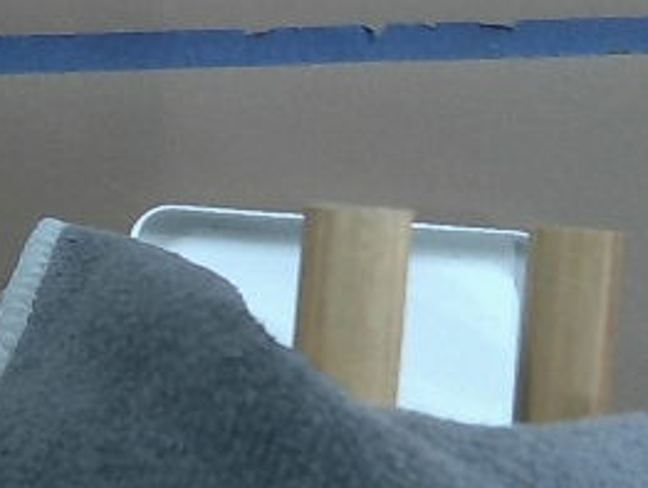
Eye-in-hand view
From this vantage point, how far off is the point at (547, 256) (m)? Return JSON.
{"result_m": 0.191}

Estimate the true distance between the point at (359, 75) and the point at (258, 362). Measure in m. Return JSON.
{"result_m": 0.162}

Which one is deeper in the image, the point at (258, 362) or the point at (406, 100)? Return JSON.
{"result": "point at (406, 100)"}

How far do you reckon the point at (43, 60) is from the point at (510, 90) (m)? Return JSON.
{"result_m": 0.120}

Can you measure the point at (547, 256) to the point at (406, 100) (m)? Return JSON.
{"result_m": 0.115}

